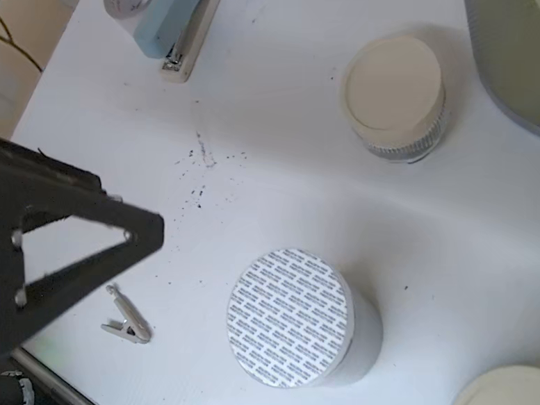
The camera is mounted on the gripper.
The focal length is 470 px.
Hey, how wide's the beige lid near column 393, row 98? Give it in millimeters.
Roughly 76 mm.
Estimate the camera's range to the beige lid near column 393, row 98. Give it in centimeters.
It's about 36.0 cm away.
